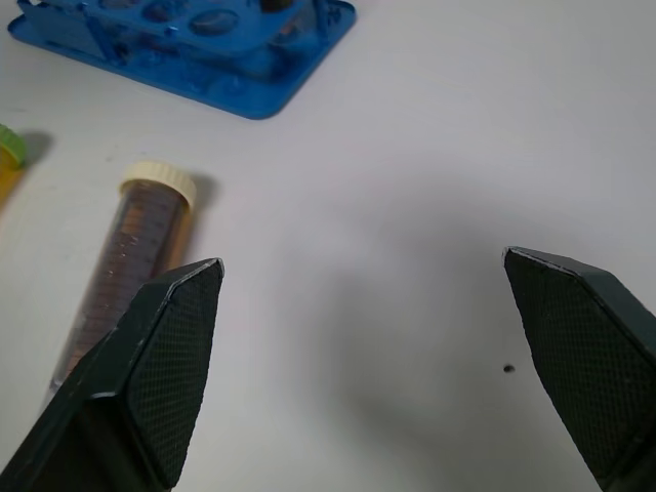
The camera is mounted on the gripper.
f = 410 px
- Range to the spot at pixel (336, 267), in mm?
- approximately 187 mm
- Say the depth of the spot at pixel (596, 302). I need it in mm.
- approximately 68 mm
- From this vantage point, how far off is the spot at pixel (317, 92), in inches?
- approximately 10.2 in
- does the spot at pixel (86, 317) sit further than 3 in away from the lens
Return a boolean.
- true
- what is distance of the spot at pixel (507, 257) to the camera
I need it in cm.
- approximately 9.9 cm
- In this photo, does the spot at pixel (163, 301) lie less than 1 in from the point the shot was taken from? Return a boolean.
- false
